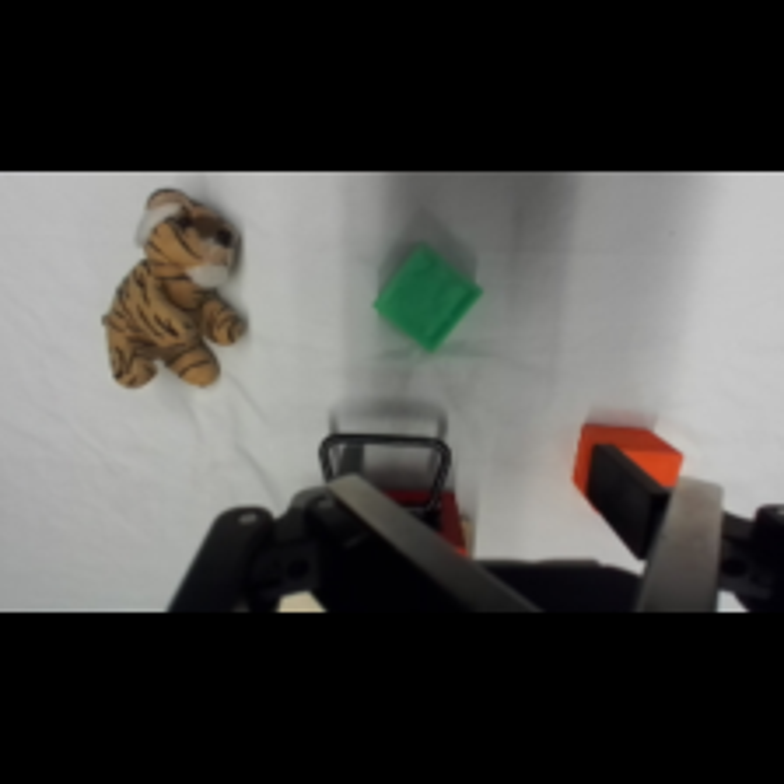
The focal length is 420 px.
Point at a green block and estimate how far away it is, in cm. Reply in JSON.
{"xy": [425, 295], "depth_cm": 30.9}
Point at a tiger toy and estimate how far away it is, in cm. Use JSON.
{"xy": [173, 292], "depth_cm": 30.5}
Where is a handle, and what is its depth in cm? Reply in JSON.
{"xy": [386, 460], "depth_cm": 38.5}
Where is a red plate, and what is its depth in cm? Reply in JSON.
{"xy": [442, 519], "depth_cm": 33.8}
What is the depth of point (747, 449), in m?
0.371
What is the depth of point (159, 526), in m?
0.413
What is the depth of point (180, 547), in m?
0.419
